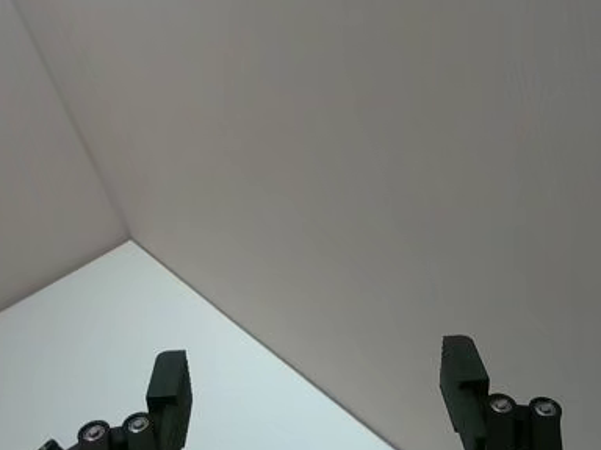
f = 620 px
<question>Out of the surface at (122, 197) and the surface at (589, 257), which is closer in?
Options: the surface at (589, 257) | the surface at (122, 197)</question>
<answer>the surface at (589, 257)</answer>
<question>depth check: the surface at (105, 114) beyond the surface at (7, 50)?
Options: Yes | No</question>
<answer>No</answer>
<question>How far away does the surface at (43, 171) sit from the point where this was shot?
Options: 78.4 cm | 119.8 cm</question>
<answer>78.4 cm</answer>
